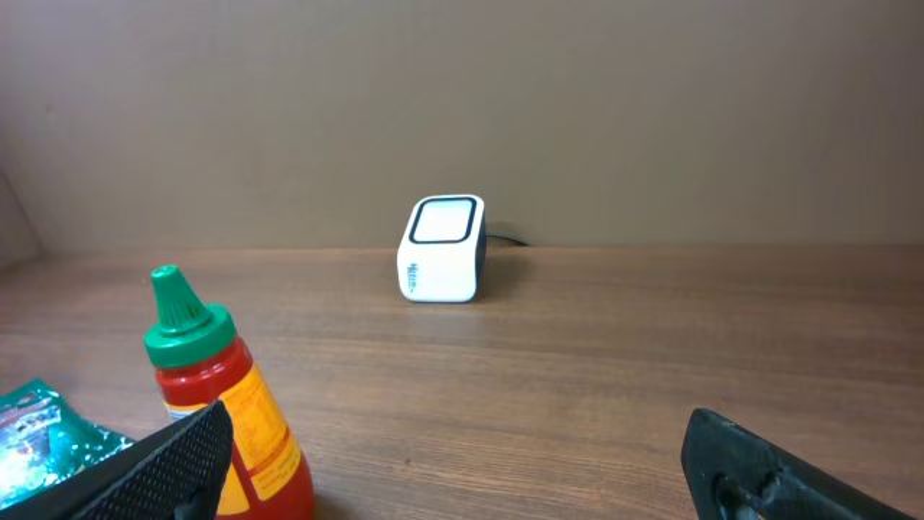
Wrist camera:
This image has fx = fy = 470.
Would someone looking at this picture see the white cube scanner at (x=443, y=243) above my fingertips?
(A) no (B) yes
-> (B) yes
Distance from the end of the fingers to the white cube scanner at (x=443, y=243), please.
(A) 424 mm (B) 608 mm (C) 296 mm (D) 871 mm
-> (A) 424 mm
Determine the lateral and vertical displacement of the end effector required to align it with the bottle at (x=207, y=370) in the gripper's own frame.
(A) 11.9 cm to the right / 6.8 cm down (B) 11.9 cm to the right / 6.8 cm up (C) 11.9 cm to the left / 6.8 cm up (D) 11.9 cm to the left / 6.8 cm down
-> (D) 11.9 cm to the left / 6.8 cm down
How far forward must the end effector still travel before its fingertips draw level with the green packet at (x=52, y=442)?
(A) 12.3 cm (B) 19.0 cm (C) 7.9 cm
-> (B) 19.0 cm
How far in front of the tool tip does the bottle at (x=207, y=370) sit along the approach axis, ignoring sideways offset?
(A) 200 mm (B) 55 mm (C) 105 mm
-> (C) 105 mm
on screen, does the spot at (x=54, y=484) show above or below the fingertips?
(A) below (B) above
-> (A) below
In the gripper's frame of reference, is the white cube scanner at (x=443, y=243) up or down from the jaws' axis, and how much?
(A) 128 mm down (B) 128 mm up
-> (A) 128 mm down
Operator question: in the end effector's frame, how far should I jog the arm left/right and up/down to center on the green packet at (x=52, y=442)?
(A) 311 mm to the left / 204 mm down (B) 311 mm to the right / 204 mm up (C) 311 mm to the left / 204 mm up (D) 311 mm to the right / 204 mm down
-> (A) 311 mm to the left / 204 mm down
